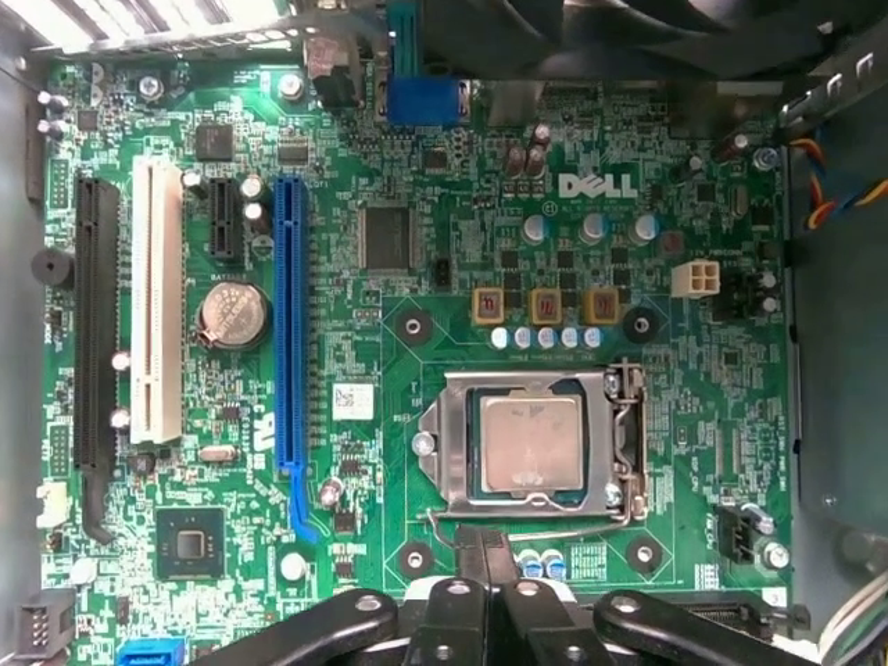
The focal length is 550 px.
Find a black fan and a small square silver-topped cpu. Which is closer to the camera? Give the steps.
Black fan: pixel (486, 38), depth ≈ 11.8 cm
Small square silver-topped cpu: pixel (532, 433), depth ≈ 17.1 cm
Compare the depths: 11.8 < 17.1
Closer: black fan
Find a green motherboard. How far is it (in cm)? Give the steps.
Location: (454, 262)
Edge pixels: (44, 364), (787, 356)
Apparent size = √((787 − 44)² + (364 − 356)²) = 743 px
Real size ≈ 24.1 cm
Depth = focal length × real size ÷ apparent size = 550 × 24.1 ÷ 743 = 17.8 cm
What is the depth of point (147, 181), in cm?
16.2
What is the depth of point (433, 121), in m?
0.177
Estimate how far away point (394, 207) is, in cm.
17.6
